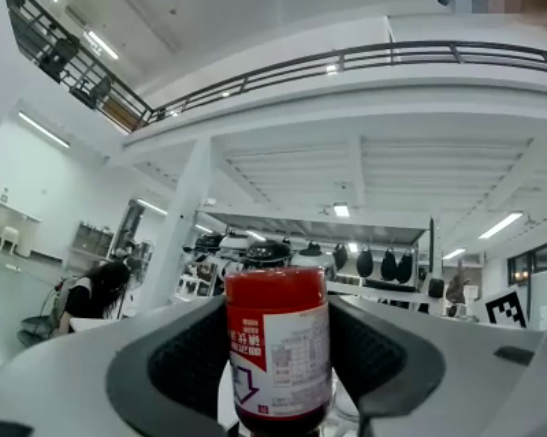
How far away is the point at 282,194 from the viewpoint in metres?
3.746

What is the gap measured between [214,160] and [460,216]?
12.847ft

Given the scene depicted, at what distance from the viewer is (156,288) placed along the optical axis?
64.81 inches

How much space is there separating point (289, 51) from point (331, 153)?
8.058 feet

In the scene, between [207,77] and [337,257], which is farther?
[207,77]

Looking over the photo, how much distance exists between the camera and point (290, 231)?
1.985 meters

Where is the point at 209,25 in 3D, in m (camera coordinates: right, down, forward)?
(-1.395, -4.074, 3.218)

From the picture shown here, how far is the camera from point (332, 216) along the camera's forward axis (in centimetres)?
133.4

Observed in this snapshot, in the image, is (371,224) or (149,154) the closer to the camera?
(371,224)

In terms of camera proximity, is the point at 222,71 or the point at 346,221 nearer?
the point at 346,221

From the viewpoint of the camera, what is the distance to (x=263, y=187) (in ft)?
12.111

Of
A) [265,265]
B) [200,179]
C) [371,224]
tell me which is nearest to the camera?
[371,224]

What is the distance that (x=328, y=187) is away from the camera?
3051 mm

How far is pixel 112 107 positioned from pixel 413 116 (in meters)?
4.687

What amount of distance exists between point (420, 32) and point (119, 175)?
6.351 meters

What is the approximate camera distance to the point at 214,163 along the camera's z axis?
2.141 meters

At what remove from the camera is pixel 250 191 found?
11.995ft

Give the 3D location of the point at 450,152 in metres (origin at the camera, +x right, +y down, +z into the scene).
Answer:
(1.818, -0.644, 1.652)

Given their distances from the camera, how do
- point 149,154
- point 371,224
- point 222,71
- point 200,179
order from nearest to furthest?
point 371,224
point 200,179
point 149,154
point 222,71

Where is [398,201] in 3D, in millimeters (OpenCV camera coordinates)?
(1945, -239, 2908)

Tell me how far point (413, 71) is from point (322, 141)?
3.596 ft

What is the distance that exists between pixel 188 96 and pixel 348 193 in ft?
10.503

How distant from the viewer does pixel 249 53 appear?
3216 mm
